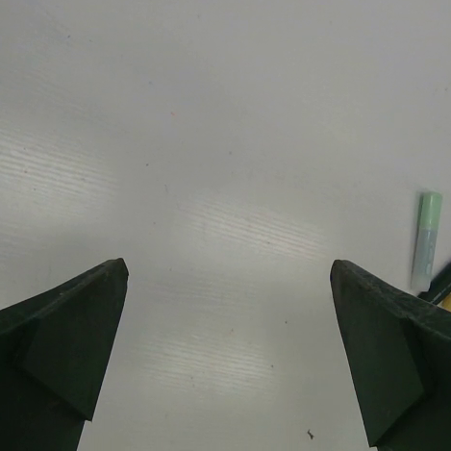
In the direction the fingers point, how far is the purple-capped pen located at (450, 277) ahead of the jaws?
0.156 metres.
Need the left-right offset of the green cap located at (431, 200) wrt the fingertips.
0.226 metres to the right.
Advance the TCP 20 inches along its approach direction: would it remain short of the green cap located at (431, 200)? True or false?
False.
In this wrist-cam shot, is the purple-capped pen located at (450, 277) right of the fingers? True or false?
True.
